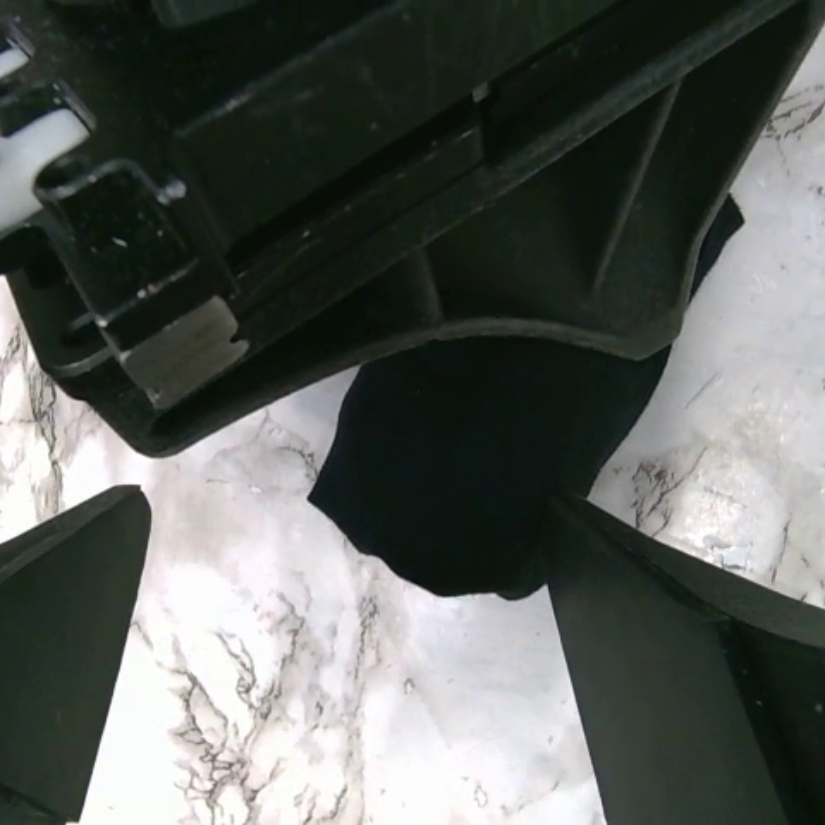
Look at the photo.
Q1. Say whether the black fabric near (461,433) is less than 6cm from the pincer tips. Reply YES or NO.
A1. YES.

